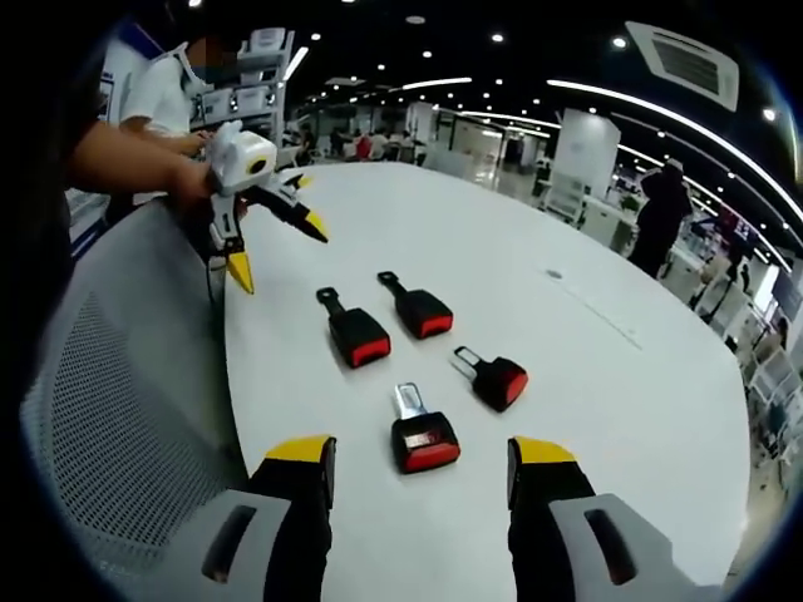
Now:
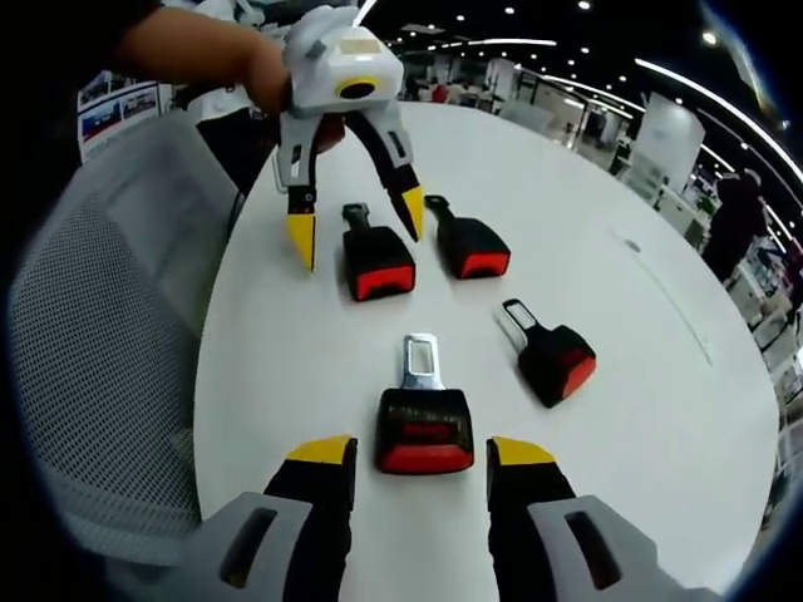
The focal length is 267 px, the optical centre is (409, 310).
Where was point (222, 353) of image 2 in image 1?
[259, 422]
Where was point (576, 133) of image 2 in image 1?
[497, 163]
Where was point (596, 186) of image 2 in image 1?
[518, 223]
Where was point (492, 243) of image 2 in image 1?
[438, 309]
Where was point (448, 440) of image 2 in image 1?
[441, 441]
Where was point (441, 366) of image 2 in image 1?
[423, 400]
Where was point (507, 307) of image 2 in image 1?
[457, 353]
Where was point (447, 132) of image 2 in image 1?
[380, 197]
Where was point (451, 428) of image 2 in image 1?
[441, 433]
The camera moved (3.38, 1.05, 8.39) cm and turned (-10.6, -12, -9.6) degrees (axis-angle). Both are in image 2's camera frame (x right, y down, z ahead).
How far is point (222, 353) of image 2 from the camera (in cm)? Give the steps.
Same point in image 1: (259, 422)
Lens distortion: too large to triangulate
Depth ≈ 16.3 cm
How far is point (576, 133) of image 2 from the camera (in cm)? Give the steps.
Same point in image 1: (497, 163)
Lens distortion: too large to triangulate
Depth ≈ 371.2 cm
